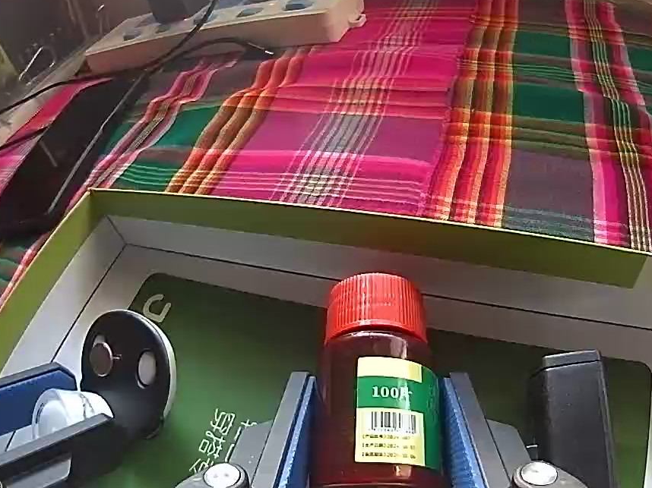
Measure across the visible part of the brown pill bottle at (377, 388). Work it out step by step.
True span ≈ 2.8 cm
Opposite edges: (318, 388), (438, 388)
Span in the image = 438 - 318 = 120 px
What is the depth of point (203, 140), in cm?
23.4
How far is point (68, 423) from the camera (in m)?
0.112
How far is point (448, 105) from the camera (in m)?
0.224
